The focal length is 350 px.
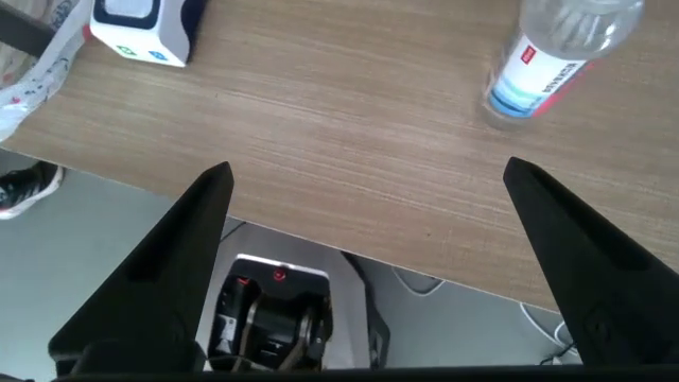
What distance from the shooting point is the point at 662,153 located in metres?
0.315

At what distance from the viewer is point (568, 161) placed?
32.5 centimetres

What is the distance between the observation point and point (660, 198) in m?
0.311

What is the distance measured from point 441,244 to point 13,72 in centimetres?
58.5

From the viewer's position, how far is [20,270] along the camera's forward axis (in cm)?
129.5

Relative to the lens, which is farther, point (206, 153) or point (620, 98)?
point (206, 153)

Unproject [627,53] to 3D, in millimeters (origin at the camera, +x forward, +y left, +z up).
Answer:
(325, -270, 127)

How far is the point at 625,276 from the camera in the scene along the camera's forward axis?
0.070 metres

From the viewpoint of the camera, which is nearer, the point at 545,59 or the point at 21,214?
the point at 545,59

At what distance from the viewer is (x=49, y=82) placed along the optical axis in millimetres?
423

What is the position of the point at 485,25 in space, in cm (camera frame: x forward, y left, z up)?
(35.1, -14.7, 16.5)

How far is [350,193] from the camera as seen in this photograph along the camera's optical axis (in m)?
0.357

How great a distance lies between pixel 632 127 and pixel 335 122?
28.0 centimetres

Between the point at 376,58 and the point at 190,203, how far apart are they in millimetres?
317

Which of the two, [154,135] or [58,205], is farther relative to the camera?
[58,205]

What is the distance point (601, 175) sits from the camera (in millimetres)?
320

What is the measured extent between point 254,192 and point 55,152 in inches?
11.15
